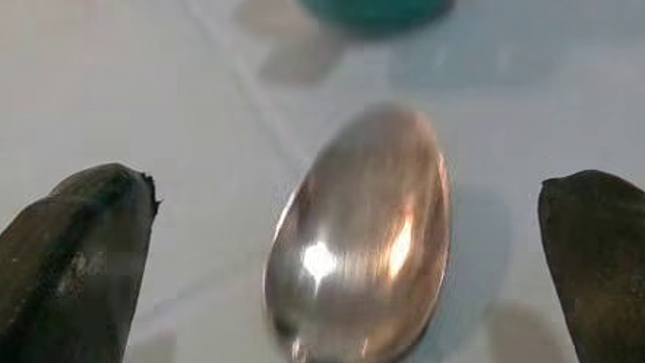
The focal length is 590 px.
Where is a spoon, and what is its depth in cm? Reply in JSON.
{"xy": [354, 270], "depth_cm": 11.6}
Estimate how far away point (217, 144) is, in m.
0.19
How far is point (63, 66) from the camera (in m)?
0.26
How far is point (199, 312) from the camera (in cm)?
13.6
